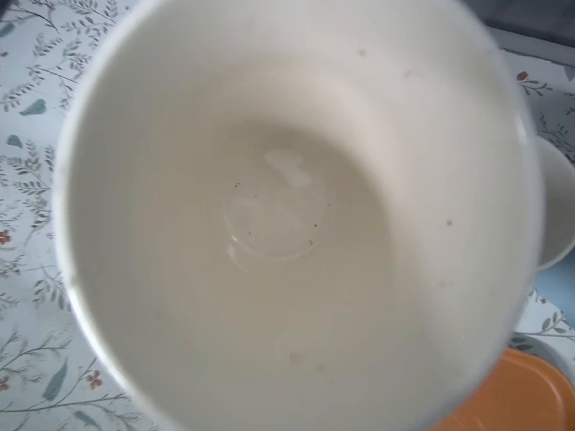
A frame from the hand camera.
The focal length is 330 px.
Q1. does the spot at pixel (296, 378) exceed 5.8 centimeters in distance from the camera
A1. yep

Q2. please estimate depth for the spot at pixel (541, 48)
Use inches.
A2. around 12.6 inches

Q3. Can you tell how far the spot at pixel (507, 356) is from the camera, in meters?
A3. around 0.248 meters

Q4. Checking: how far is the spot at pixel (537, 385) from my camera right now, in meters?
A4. around 0.245 meters

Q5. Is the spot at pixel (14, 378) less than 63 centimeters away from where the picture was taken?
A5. yep

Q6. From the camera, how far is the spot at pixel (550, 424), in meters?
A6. around 0.239 meters

